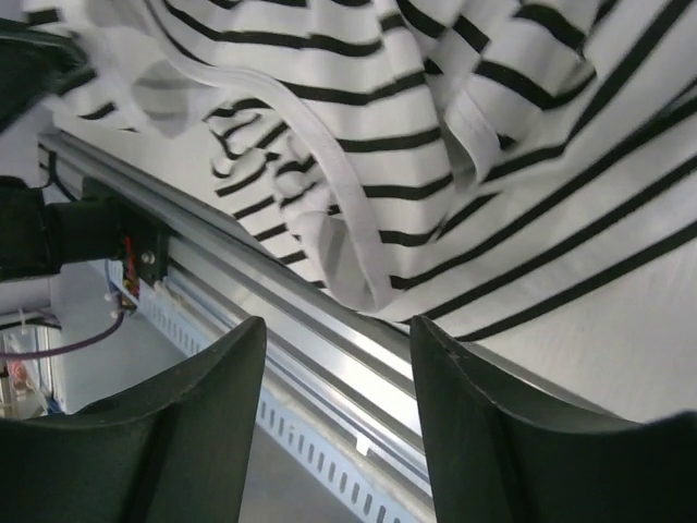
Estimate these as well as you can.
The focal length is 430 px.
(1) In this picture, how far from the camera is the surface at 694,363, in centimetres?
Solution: 15.3
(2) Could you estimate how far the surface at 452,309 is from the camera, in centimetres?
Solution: 21.5
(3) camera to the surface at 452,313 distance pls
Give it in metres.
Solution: 0.215
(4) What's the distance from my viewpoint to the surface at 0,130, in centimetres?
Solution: 19.0
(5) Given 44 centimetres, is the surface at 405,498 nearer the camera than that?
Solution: yes
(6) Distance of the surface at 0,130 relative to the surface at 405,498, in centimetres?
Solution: 28.5
